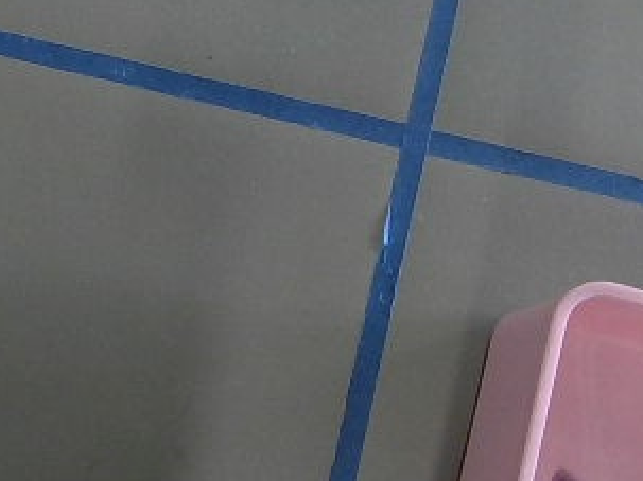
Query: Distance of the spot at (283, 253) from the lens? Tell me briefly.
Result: It's about 39.0 cm away.
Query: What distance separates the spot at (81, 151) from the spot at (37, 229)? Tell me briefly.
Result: ~3.6 cm
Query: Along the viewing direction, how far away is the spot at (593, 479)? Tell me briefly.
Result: About 39.2 cm from the camera.
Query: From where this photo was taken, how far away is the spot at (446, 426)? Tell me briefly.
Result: The spot at (446, 426) sits about 39.3 cm away.
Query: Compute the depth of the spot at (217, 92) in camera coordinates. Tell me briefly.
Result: Approximately 39.1 cm.
